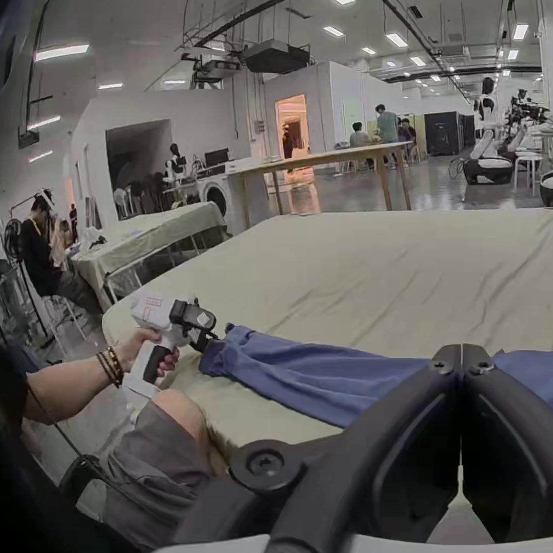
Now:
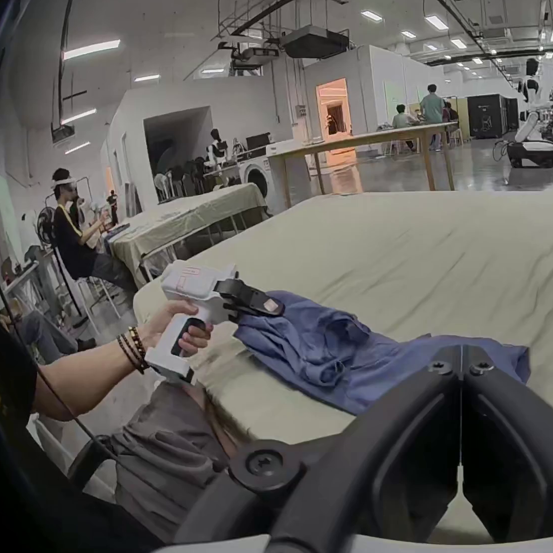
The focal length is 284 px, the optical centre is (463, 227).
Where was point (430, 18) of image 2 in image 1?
[391, 35]
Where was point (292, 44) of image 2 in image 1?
[253, 58]
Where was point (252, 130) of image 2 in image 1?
[210, 146]
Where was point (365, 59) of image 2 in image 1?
[325, 75]
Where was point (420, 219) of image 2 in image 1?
[377, 239]
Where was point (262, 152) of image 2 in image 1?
[221, 170]
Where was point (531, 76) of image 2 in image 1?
[487, 94]
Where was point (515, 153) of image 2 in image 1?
[471, 170]
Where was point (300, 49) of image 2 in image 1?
[261, 64]
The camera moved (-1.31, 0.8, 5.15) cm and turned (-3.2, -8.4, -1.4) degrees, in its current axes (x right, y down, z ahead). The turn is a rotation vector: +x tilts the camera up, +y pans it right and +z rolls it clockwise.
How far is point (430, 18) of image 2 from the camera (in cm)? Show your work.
Match in image 1: (391, 35)
Lens distortion: too large to triangulate
Depth by eye ≈ 604.6 cm
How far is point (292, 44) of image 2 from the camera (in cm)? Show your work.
Match in image 1: (253, 58)
Lens distortion: too large to triangulate
Depth by eye ≈ 499.5 cm
